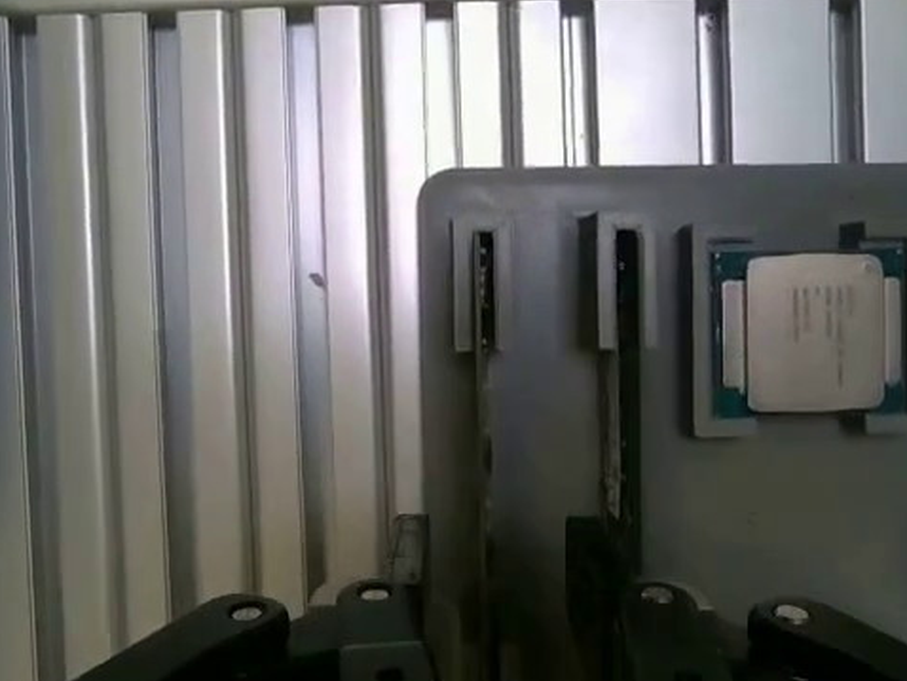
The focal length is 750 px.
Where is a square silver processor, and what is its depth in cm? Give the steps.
Pixel: (816, 308)
Opposite edges: (815, 255), (815, 412)
Apparent size = 412 - 255 = 157 px
Actual size: about 4.2 cm
Distance from the camera = focal length * actual size / apparent size = 750 * 4.2 / 157 = 20.1 cm
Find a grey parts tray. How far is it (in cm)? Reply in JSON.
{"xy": [864, 518], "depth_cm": 21.2}
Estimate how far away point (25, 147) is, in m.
0.218
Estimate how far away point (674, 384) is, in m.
0.211
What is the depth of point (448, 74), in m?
0.220
